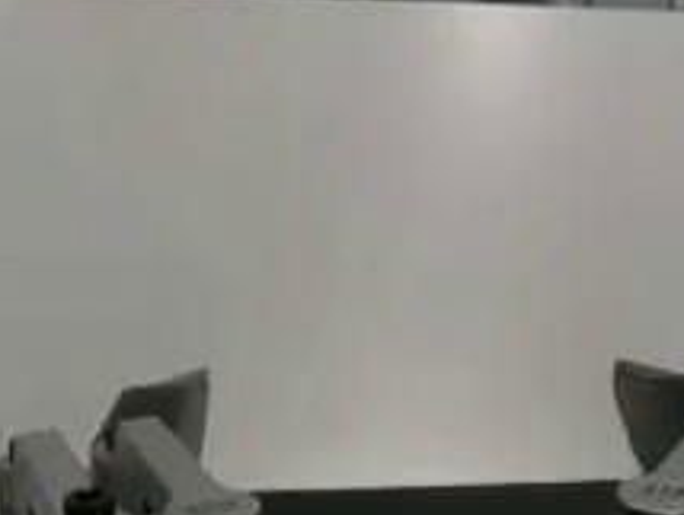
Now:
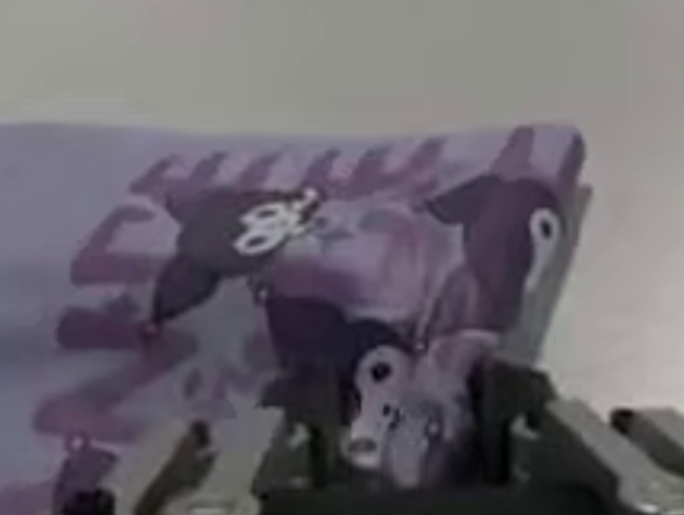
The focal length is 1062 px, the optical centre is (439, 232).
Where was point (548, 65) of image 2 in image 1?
[10, 309]
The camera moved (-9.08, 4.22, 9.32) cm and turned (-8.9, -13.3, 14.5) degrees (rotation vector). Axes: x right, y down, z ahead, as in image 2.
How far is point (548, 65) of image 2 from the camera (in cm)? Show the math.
Match in image 1: (10, 309)
Lens distortion: small
Corrected for the turn = (10, 309) rotated by (8.9, 13.3, -14.5) degrees = (286, 213)
Parallax in x = 286 - 548 = -262 px
Pixels from centre = 286 - 439 = -153 px
Depth = (focal length * move right - pixels from centre * move ahead) / parallax = (1062 * (-9.08) - (-153) * 9.32) / (-262) = (-9642.96 - (-1425.96)) / (-262) = -8217 / (-262) = 31.4 cm
